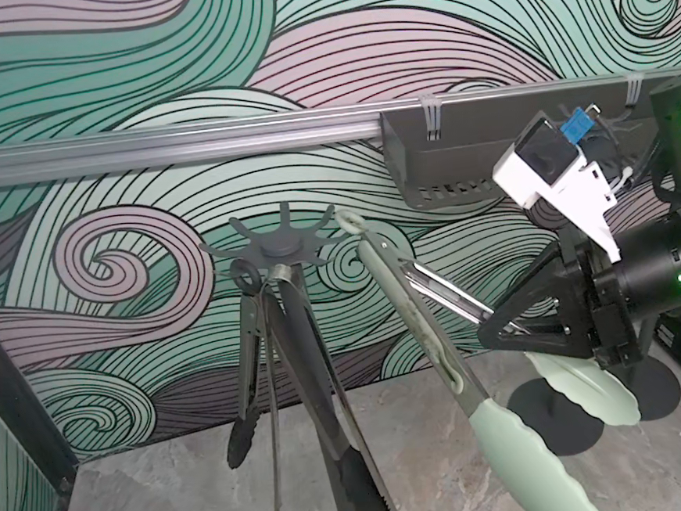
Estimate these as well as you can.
how far is point (77, 446) from point (133, 426) in real life
I need it in m. A rough figure will do. Return JSON.
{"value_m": 0.08}

At what distance from the camera does point (133, 426) appear? I need it in m. A rough figure will do. Return JSON.
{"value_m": 0.83}

Need depth of point (77, 446) from the camera. I need it in m. A rough figure will do. Return JSON.
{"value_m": 0.83}

Does point (170, 43) lie farther from the camera than point (155, 242)? Return JSON.
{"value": false}

Which of point (0, 72) and point (84, 470) is the camera farther from? Return JSON.
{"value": "point (84, 470)"}

depth from camera for point (424, 411)
I need it in m. A rough figure will do. Return JSON.
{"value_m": 0.75}

